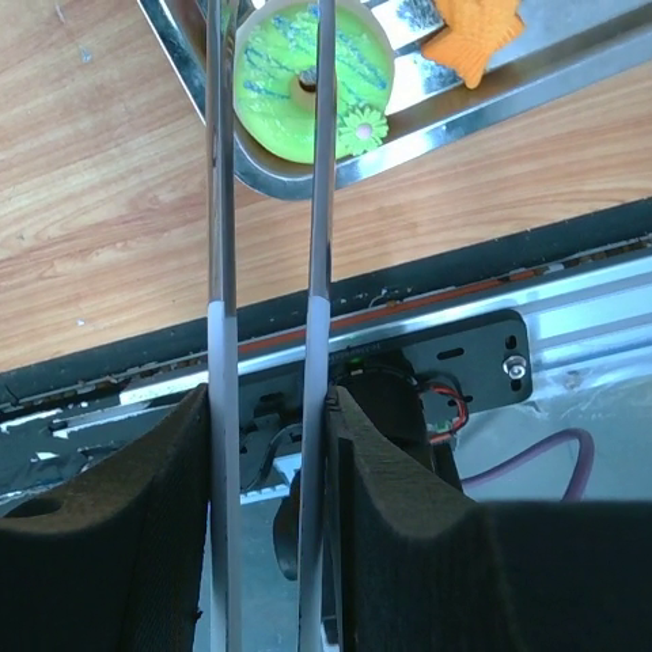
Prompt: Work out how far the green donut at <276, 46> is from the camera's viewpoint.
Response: 22.0 centimetres

